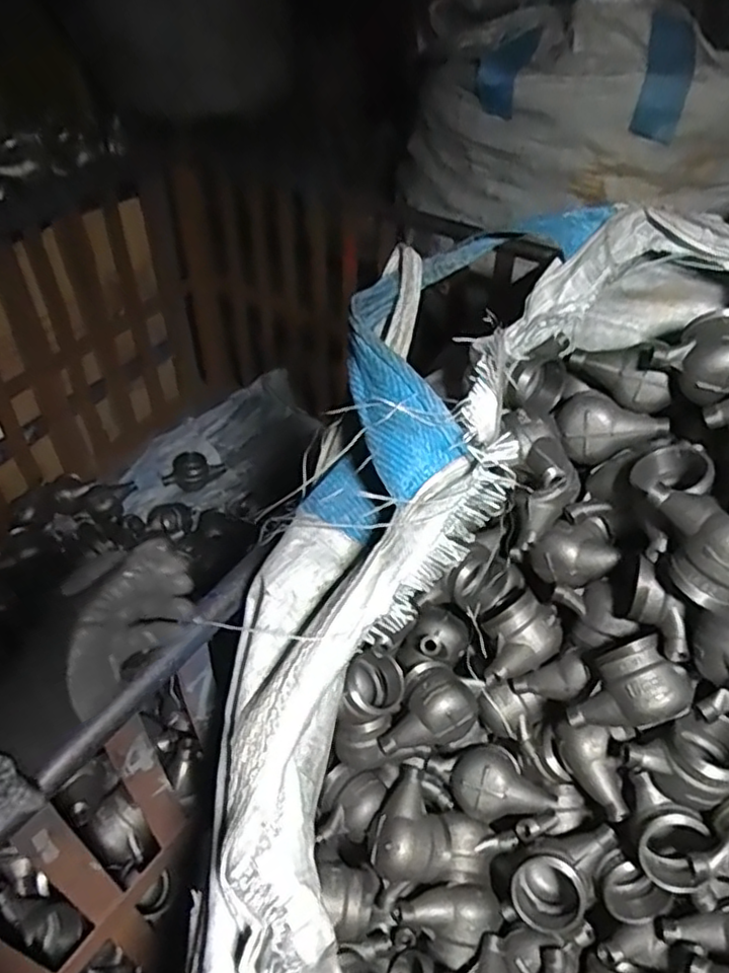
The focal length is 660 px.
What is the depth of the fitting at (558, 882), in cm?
76.2
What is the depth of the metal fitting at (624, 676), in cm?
71.5
